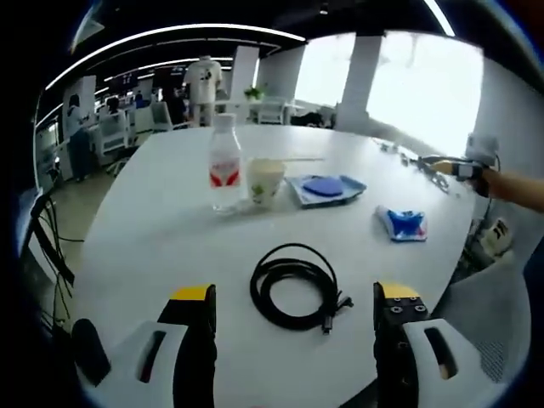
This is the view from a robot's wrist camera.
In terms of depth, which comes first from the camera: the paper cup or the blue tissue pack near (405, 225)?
paper cup

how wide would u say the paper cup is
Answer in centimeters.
5.9

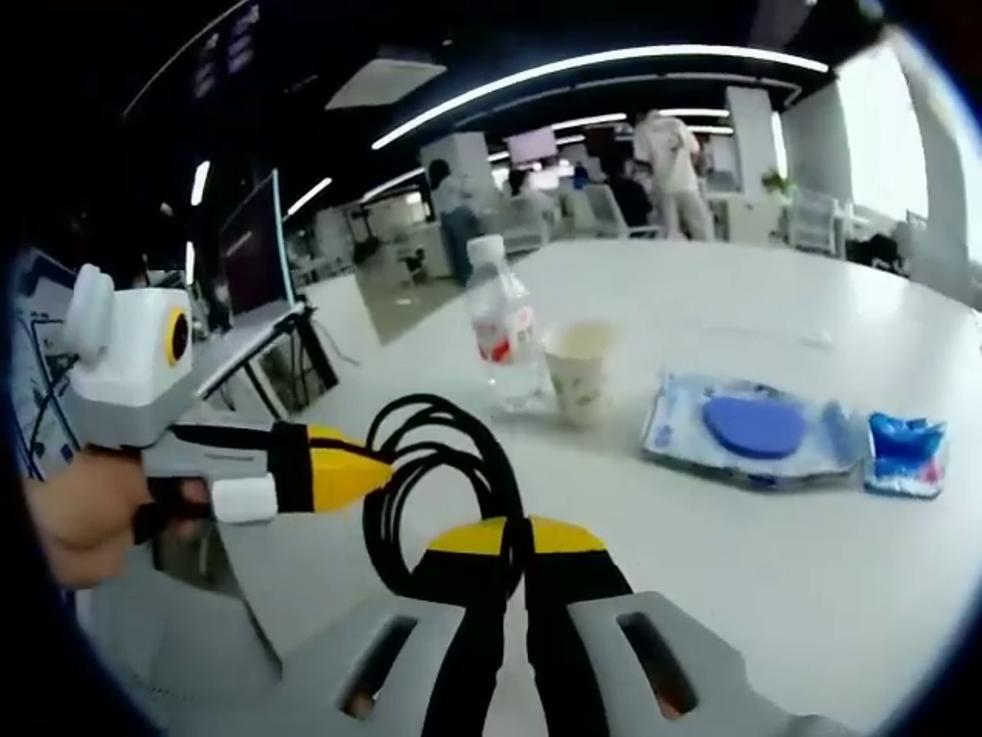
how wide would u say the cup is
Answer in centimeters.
4.9

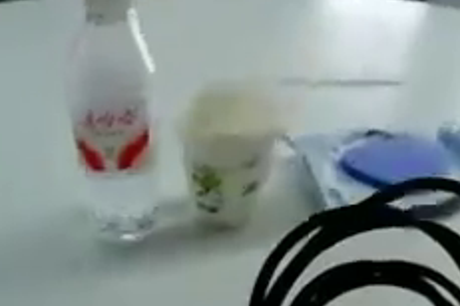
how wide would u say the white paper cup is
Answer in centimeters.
6.1

